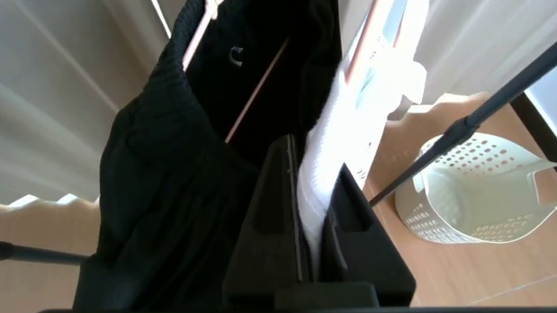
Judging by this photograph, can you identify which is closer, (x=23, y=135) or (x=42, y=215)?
(x=23, y=135)

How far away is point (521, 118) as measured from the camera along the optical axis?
4.100 ft

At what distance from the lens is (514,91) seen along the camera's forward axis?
320mm

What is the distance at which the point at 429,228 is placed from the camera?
3.311ft

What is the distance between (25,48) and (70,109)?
20.1 centimetres

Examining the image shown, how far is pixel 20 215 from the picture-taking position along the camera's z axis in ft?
3.580

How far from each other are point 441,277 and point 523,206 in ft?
1.249

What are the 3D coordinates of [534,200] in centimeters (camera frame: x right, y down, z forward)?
(78.9, 13.5, 90.7)

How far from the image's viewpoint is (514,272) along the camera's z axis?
110.1 centimetres

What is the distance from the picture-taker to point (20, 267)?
1.017m

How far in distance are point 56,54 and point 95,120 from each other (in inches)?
9.46

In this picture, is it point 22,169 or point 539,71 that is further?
point 22,169

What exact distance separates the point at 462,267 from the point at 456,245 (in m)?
0.084

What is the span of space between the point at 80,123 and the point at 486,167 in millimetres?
1322

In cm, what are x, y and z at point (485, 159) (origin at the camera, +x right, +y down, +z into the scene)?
(75.0, 1.1, 106.6)

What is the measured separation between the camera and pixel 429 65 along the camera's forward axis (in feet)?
2.914

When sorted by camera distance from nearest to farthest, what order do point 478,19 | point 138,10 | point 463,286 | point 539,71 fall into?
1. point 539,71
2. point 138,10
3. point 478,19
4. point 463,286

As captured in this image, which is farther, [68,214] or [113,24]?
[68,214]

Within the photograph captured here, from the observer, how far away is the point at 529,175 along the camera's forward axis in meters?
0.941

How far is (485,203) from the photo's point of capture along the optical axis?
1076 mm

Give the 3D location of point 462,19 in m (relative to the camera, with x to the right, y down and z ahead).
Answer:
(0.449, -0.337, 0.720)

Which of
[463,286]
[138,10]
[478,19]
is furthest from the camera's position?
[463,286]

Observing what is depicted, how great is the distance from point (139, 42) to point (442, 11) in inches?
27.13
